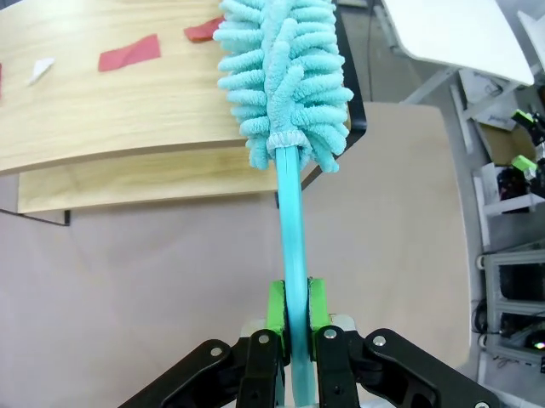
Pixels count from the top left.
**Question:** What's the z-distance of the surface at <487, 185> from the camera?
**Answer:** Roughly 168.7cm from the viewpoint.

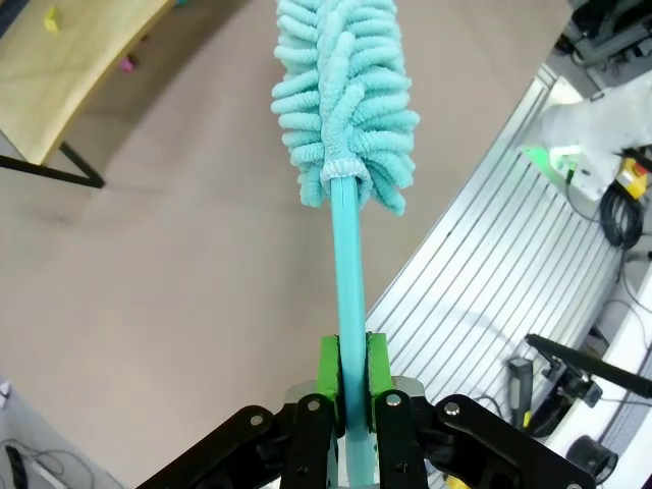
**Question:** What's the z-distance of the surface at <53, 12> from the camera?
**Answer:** Roughly 26.7cm from the viewpoint.

